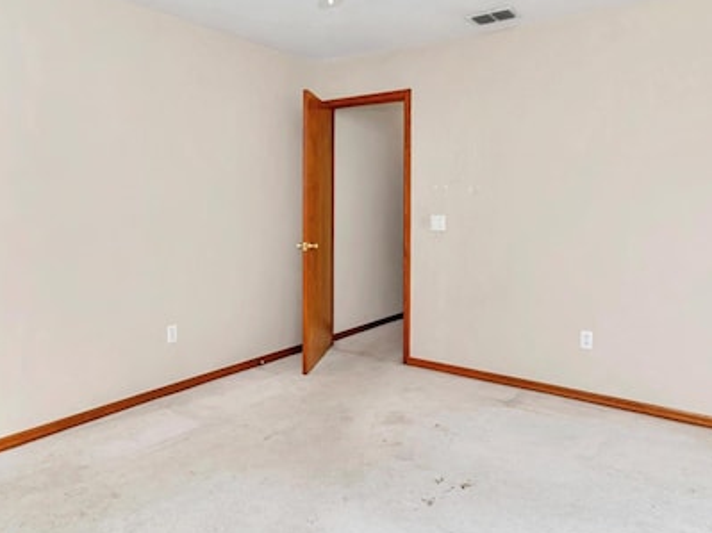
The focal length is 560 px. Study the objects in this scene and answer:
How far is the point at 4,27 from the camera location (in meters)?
2.77

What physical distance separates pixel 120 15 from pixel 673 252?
139 inches

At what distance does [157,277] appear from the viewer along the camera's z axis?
3663 mm

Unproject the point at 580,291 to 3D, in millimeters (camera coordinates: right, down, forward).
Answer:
(1440, 152, 3610)

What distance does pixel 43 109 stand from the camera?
9.72 ft

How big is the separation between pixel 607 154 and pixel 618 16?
835 millimetres

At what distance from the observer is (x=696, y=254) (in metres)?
3.18

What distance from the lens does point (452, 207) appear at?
414 centimetres

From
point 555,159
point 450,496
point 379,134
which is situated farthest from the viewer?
point 379,134

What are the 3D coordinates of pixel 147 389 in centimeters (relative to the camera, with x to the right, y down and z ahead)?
(-131, 76, 365)

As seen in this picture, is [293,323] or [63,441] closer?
[63,441]

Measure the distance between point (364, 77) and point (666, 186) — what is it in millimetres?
2375

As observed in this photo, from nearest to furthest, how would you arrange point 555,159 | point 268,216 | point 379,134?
1. point 555,159
2. point 268,216
3. point 379,134

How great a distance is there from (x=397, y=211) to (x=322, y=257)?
160 centimetres

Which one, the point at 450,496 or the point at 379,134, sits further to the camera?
the point at 379,134

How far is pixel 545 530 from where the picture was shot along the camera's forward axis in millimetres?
2232

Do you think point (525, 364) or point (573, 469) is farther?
point (525, 364)

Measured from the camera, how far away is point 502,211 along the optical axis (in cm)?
390

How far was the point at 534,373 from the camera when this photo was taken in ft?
12.6

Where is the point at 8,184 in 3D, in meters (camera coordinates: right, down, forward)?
(-1.76, -0.42, 2.87)

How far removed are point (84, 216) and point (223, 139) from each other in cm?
118

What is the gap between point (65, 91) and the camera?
305 cm

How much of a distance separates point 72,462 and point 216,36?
2.80 metres
